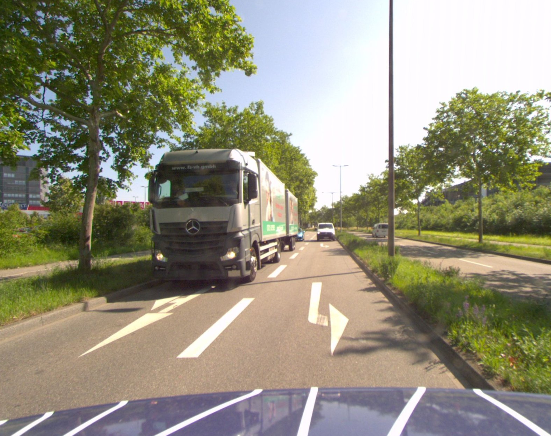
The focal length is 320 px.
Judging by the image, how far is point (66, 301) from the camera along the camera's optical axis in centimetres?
698

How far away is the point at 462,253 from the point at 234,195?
1502 centimetres

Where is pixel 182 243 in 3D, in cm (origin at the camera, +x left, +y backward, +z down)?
(221, -821, 65)

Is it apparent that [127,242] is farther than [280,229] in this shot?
Yes

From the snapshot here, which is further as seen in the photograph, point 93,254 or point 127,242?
point 127,242

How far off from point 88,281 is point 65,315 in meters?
1.34

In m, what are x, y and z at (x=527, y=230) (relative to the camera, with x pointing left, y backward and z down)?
(-26.80, -30.41, 1.34)

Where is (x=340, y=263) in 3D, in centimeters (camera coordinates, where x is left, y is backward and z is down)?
(-295, -1357, 200)

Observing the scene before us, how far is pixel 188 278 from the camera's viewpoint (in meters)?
8.10

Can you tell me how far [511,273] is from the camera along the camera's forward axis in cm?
1017

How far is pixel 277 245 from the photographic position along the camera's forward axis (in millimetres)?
13583

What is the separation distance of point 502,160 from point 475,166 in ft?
17.6

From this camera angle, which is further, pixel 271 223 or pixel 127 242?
pixel 127 242

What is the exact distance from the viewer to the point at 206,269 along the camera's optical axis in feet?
26.5

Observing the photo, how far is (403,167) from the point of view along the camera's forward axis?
3533cm

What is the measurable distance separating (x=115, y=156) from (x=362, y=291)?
9.53 m

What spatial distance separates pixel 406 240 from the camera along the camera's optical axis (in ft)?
104

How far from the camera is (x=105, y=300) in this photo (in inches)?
293

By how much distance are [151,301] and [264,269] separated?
5191 millimetres

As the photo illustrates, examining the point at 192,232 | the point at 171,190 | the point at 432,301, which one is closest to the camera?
the point at 432,301

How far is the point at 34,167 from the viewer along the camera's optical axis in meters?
12.1

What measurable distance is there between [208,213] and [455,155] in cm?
1857

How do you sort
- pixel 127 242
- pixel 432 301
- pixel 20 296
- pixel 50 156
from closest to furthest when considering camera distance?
1. pixel 432 301
2. pixel 20 296
3. pixel 50 156
4. pixel 127 242
